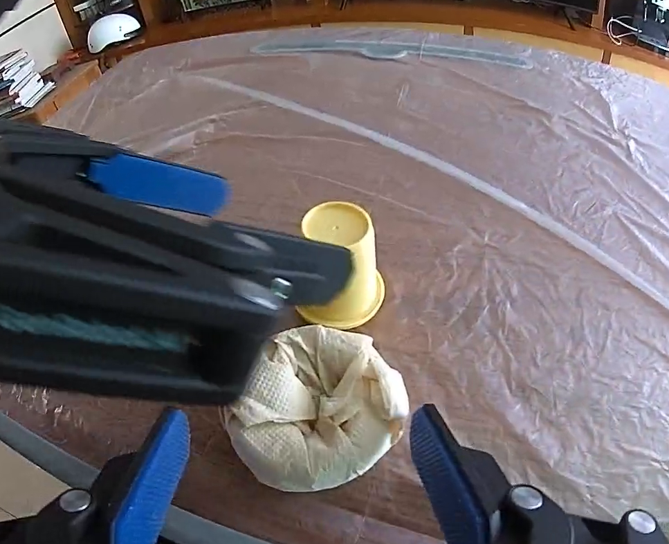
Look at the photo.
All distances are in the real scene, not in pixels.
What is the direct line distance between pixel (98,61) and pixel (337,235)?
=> Looks like 82.7 inches.
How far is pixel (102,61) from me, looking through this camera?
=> The camera is 64.7 inches from pixel (102,61).
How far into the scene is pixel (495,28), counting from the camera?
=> Roughly 53.2 inches from the viewpoint.
